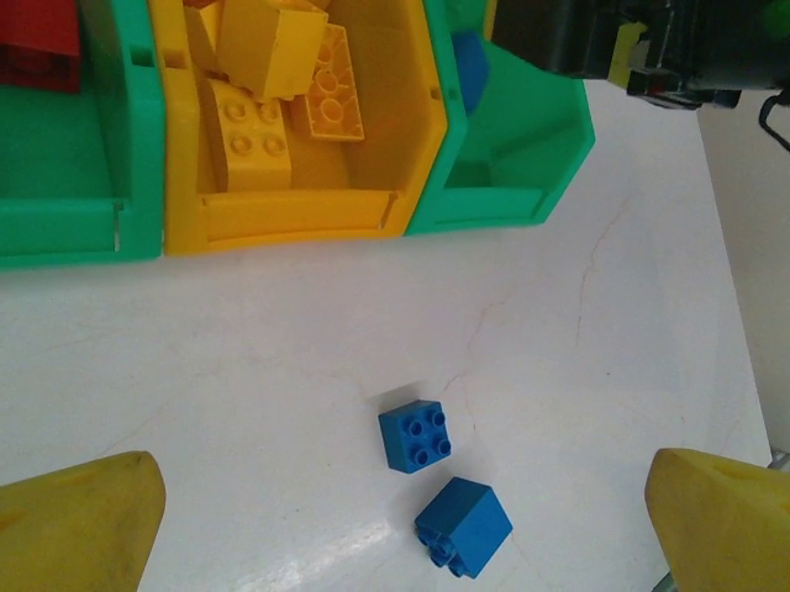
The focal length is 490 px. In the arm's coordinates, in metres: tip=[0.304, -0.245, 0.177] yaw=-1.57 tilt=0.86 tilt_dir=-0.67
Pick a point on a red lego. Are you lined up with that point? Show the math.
Red lego: at (37, 42)
Spot straight below the gripper: (199, 427)
Error right in the picture ≈ -0.075 m
Error up in the picture ≈ 0.141 m
Picture right, in the arm's axes = (cos(yaw), sin(yaw)) = (cos(-1.57), sin(-1.57)) = (0.001, -1.000)
Picture up, in the arm's axes = (-sin(yaw), cos(yaw)) = (1.000, 0.001)
Move = error right × picture right + error up × picture up = -0.075 × (0.001, -1.000) + 0.141 × (1.000, 0.001) = (0.141, 0.075) m
Target = tip + move = (0.304, -0.245) + (0.141, 0.075) = (0.445, -0.170) m
Distance to move = √(0.141² + 0.075²) = 0.160 m
Lined up (within 0.02 m)? 0.160 ≥ 0.02, so no
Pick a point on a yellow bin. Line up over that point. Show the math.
Yellow bin: at (298, 216)
Spot straight below the gripper: (199, 427)
Error right in the picture ≈ 0.026 m
Error up in the picture ≈ 0.093 m
Picture right, in the arm's axes = (cos(yaw), sin(yaw)) = (cos(-1.57), sin(-1.57)) = (0.001, -1.000)
Picture up, in the arm's axes = (-sin(yaw), cos(yaw)) = (1.000, 0.001)
Move = error right × picture right + error up × picture up = 0.026 × (0.001, -1.000) + 0.093 × (1.000, 0.001) = (0.093, -0.026) m
Target = tip + move = (0.304, -0.245) + (0.093, -0.026) = (0.397, -0.271) m
Distance to move = √(0.093² + (-0.026)²) = 0.097 m
Already lined up (within 0.02 m)? 0.097 ≥ 0.02, so no
